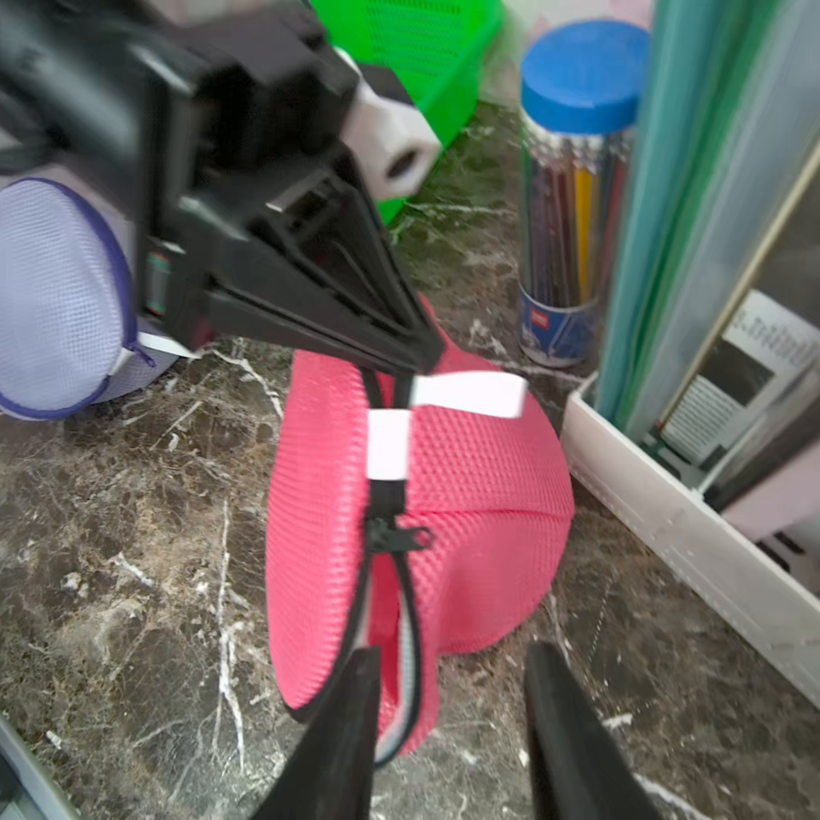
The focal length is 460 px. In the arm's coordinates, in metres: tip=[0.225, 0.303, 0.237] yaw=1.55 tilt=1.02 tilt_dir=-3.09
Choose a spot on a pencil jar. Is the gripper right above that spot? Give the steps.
Pencil jar: at (584, 63)
Going straight down, the gripper lands at: (491, 702)
Error right in the picture ≈ 0.064 m
Error up in the picture ≈ 0.240 m
Picture right, in the arm's axes = (cos(yaw), sin(yaw)) = (cos(1.55), sin(1.55)) = (0.021, 1.000)
Picture up, in the arm's axes = (-sin(yaw), cos(yaw)) = (-1.000, 0.021)
Move = error right × picture right + error up × picture up = 0.064 × (0.021, 1.000) + 0.240 × (-1.000, 0.021) = (-0.239, 0.069) m
Goal = tip + move = (0.225, 0.303) + (-0.239, 0.069) = (-0.014, 0.372) m
Length of the move = √((-0.239)² + 0.069²) = 0.249 m
Lined up (within 0.02 m)? 0.249 ≥ 0.02, so no
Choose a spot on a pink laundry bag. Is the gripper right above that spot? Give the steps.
Pink laundry bag: at (420, 493)
Going straight down, the gripper lands at: (491, 702)
Error right in the picture ≈ -0.015 m
Error up in the picture ≈ 0.055 m
Picture right, in the arm's axes = (cos(yaw), sin(yaw)) = (cos(1.55), sin(1.55)) = (0.021, 1.000)
Picture up, in the arm's axes = (-sin(yaw), cos(yaw)) = (-1.000, 0.021)
Move = error right × picture right + error up × picture up = -0.015 × (0.021, 1.000) + 0.055 × (-1.000, 0.021) = (-0.055, -0.014) m
Goal = tip + move = (0.225, 0.303) + (-0.055, -0.014) = (0.170, 0.289) m
Length of the move = √((-0.055)² + (-0.014)²) = 0.057 m
Lined up (within 0.02 m)? 0.057 ≥ 0.02, so no
